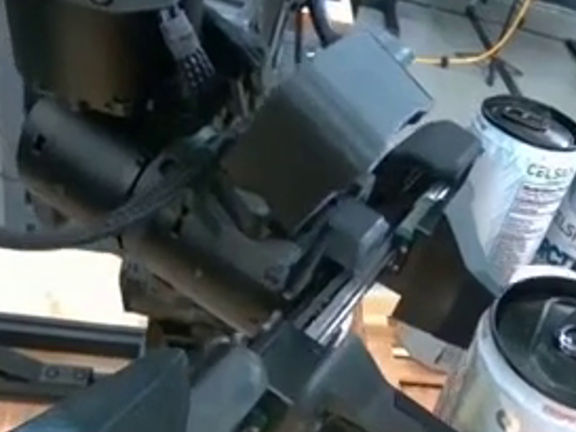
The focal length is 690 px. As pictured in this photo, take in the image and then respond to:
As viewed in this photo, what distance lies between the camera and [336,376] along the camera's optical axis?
182 millimetres

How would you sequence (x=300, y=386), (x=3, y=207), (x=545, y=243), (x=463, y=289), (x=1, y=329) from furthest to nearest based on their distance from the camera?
(x=3, y=207), (x=1, y=329), (x=545, y=243), (x=463, y=289), (x=300, y=386)

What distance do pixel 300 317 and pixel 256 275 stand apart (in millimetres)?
19

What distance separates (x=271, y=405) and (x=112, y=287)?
0.491 metres

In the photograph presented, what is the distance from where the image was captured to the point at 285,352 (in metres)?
0.188

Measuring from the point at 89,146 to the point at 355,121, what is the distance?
9.9cm

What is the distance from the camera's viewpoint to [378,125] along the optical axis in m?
0.182

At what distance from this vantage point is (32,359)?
52.6cm

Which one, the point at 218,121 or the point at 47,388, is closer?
the point at 218,121

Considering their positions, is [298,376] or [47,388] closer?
[298,376]

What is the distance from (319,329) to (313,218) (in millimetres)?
35

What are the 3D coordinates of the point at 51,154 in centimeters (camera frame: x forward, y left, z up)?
(24.0, 7.8, 2.0)

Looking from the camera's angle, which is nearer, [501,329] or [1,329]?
[501,329]

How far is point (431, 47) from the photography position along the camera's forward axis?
12.258ft

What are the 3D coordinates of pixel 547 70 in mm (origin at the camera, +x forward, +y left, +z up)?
(3914, -1512, 845)

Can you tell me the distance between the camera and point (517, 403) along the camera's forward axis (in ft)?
0.582

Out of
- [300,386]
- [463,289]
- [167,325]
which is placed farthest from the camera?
[167,325]

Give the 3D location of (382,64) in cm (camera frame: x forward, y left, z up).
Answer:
(19.9, -2.8, 4.3)

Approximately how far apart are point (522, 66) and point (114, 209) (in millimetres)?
3978

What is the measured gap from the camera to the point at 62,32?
20.1 centimetres

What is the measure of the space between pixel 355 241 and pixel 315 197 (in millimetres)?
36

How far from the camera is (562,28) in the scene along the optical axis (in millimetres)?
4409

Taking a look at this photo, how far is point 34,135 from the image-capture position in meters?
0.243
